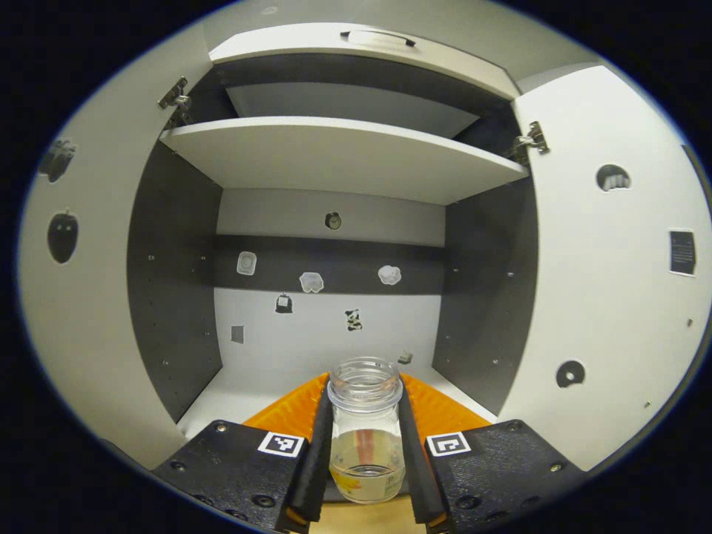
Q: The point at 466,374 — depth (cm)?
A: The camera is 36.5 centimetres from the point at 466,374.
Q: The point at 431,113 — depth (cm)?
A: The camera is 34.3 centimetres from the point at 431,113.
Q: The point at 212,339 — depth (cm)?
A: The camera is 38.5 centimetres from the point at 212,339.
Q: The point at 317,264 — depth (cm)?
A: The camera is 44.7 centimetres from the point at 317,264.
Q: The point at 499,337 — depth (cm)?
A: The camera is 30.0 centimetres from the point at 499,337.
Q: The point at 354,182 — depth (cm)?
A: The camera is 39.3 centimetres from the point at 354,182.
